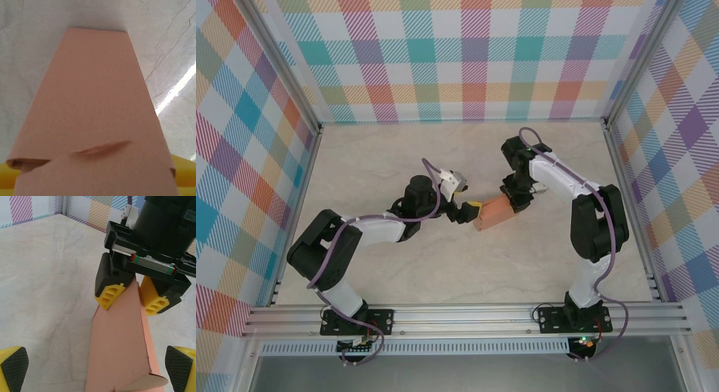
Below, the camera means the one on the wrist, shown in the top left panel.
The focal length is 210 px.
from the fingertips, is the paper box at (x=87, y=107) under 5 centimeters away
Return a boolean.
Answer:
True
